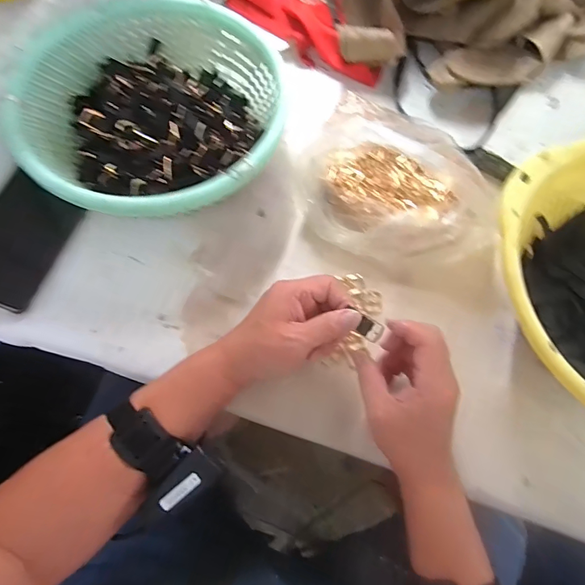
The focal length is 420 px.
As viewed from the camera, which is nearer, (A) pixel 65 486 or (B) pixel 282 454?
(A) pixel 65 486

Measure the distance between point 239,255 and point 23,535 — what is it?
0.29 metres

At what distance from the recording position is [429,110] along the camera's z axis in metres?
0.54

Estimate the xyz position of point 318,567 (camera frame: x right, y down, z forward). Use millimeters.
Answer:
(35, 352, 534)

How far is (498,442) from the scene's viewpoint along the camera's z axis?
0.39 metres

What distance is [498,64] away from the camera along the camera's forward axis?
0.52m

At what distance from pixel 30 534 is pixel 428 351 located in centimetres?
31.7

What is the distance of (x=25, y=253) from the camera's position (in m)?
0.46

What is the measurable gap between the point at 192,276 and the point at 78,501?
0.728ft

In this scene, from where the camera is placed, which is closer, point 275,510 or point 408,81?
point 408,81

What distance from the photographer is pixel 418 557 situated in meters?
0.33

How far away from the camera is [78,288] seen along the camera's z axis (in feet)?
1.45

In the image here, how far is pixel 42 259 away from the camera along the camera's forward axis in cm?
46.5

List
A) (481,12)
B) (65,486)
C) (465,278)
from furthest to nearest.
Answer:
(481,12) > (465,278) > (65,486)

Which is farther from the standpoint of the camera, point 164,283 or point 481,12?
point 481,12

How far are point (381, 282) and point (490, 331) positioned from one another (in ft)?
0.40

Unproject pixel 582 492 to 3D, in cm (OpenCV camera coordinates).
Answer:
(26.3, 18.1, 36.3)

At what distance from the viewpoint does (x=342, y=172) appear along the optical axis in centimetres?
47.1

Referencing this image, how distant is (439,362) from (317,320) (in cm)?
10.4

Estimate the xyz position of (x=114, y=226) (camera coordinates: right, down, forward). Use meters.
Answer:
(-0.191, -0.071, 0.460)

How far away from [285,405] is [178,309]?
5.87 inches

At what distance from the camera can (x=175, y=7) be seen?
456 mm

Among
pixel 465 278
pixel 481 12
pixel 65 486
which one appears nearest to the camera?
pixel 65 486
